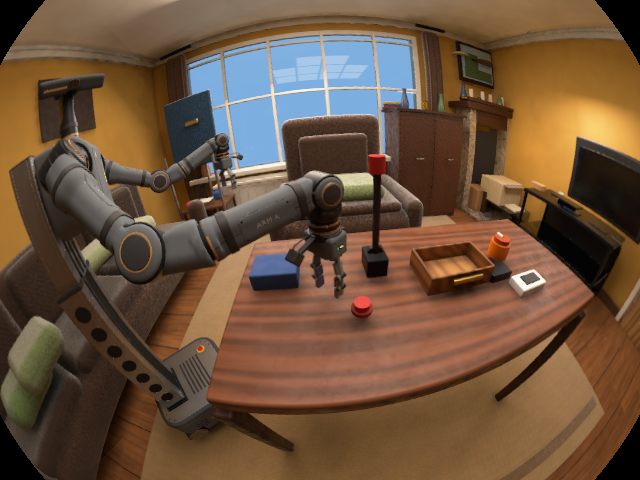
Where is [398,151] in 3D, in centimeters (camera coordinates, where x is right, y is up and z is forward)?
(86.4, 97.4, 218.1)

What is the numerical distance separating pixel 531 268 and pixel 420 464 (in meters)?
0.94

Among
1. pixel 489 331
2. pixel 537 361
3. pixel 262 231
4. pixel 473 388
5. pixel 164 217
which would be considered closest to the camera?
pixel 262 231

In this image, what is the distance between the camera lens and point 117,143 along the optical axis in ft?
5.05

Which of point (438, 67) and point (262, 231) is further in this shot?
point (438, 67)

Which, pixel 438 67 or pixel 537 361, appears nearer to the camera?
pixel 537 361

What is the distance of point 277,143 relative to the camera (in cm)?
253.0

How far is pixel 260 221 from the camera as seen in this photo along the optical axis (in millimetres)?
325

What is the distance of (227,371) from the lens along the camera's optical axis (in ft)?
1.20

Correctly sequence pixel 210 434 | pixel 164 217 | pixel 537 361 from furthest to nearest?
pixel 164 217 > pixel 210 434 > pixel 537 361

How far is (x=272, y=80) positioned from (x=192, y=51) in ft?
4.26

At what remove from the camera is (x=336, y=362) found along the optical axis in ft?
1.25

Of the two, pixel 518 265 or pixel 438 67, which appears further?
pixel 438 67

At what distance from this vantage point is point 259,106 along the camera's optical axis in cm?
234.8

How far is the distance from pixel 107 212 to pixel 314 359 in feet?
1.49

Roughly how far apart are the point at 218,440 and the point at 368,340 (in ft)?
3.38

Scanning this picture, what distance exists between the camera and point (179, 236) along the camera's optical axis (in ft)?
0.89

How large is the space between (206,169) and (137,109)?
4.478 ft

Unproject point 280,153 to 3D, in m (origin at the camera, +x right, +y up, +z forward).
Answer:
(-0.498, 1.090, 2.595)

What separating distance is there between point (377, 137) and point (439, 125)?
886 millimetres

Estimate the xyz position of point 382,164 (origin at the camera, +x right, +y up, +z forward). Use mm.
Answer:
(138, 167, 452)

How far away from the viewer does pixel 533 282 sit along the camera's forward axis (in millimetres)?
412

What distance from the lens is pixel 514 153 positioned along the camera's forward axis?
6.787 feet
